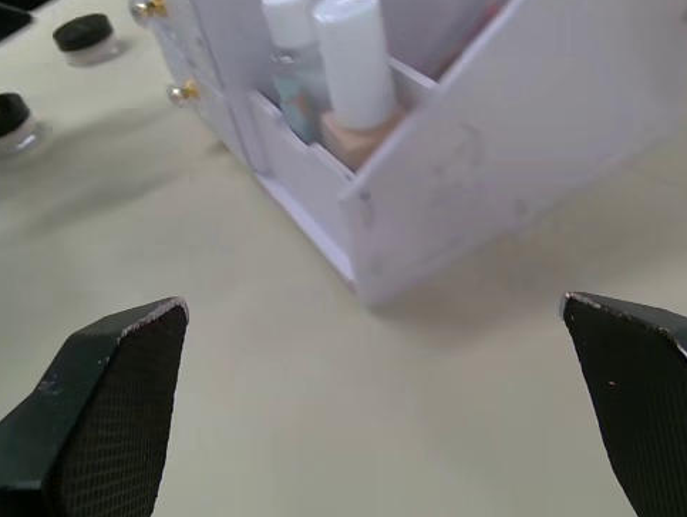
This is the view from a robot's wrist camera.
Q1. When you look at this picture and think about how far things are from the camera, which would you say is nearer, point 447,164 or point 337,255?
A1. point 447,164

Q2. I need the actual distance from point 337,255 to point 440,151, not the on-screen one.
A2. about 7.2 centimetres

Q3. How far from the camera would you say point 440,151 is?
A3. about 21.7 centimetres

